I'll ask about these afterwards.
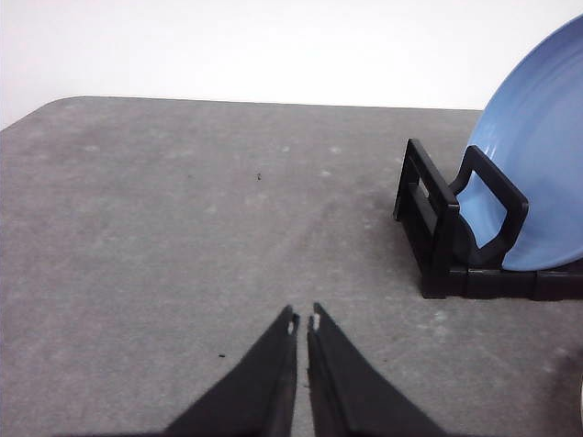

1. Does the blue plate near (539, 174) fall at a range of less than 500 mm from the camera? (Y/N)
Y
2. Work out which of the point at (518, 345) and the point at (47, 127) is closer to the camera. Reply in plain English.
The point at (518, 345) is nearer the lens.
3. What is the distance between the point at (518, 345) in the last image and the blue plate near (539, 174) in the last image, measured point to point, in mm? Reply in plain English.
About 145 mm apart.
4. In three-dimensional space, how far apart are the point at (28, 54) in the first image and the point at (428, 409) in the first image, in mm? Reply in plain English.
Around 791 mm, point to point.
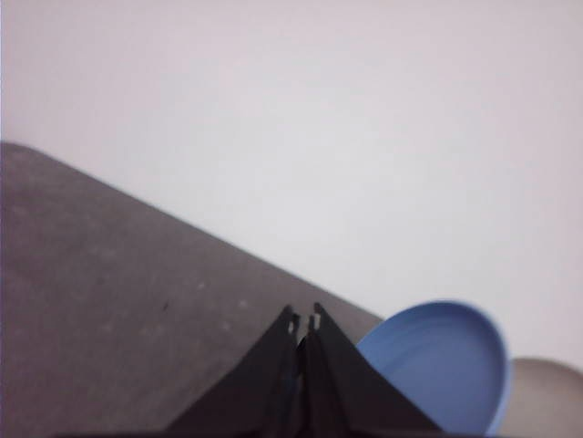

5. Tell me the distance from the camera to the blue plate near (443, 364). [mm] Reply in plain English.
The depth is 409 mm.
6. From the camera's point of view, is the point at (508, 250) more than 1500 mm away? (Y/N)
N
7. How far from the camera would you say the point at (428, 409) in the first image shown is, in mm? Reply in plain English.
About 231 mm.
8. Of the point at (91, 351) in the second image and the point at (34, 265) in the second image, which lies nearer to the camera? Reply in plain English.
The point at (91, 351) in the second image sits closer.
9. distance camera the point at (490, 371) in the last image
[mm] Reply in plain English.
The depth is 356 mm.
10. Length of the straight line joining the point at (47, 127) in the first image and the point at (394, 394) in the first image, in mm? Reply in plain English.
Looks like 644 mm.
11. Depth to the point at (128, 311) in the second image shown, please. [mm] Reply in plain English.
It's roughly 449 mm from the lens.
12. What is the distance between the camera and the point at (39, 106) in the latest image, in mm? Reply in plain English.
I'd estimate 708 mm.
